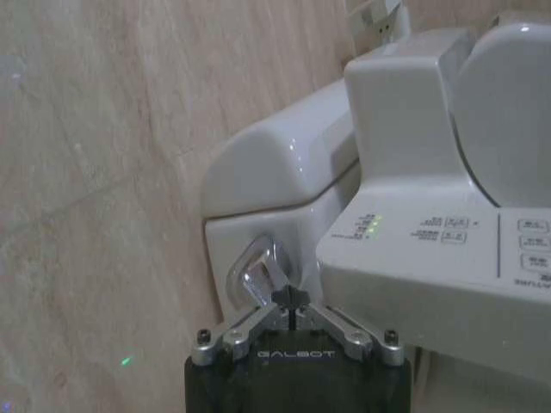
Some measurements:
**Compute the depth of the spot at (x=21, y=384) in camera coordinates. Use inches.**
Roughly 10.4 inches from the viewpoint.

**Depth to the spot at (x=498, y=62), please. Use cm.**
It's about 17.4 centimetres away.

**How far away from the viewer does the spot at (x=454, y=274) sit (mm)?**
139 millimetres from the camera.

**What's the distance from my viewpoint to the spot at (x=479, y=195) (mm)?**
Roughly 195 millimetres from the viewpoint.

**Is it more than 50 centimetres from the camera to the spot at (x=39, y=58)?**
no

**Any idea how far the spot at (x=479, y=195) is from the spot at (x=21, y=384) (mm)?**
It's about 410 millimetres.

